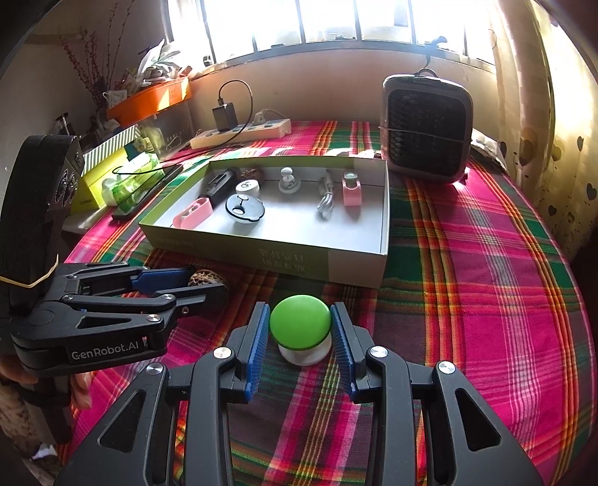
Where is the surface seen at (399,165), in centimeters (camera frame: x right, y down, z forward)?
(12.8, -10.6, 25.3)

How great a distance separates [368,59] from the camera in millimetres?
387

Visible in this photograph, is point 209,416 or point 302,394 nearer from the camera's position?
point 209,416

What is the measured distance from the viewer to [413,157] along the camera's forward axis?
235 millimetres

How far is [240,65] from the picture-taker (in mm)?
474

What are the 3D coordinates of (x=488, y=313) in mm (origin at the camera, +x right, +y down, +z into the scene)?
(142, 46, 122)

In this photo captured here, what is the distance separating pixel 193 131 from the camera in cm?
61.7

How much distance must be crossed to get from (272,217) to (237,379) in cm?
18.1

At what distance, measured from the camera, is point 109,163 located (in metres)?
0.38

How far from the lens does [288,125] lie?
1.516ft

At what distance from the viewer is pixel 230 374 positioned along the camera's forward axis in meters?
0.07

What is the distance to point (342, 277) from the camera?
0.16m

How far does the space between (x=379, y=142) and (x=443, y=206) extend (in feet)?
0.70

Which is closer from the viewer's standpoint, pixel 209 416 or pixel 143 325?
pixel 209 416

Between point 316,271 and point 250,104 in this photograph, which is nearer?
point 316,271

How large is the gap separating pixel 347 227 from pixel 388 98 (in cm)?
16.5

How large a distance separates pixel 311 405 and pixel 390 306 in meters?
0.08

